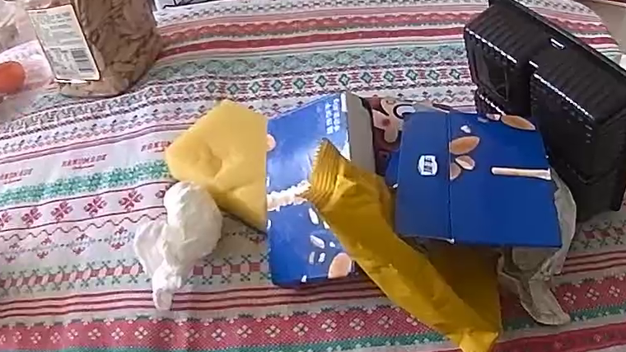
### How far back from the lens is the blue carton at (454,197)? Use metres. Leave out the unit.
0.214

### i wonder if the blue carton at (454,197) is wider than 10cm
no

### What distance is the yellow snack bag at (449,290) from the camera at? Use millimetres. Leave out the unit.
204

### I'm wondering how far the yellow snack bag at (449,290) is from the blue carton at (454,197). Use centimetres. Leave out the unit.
4.0

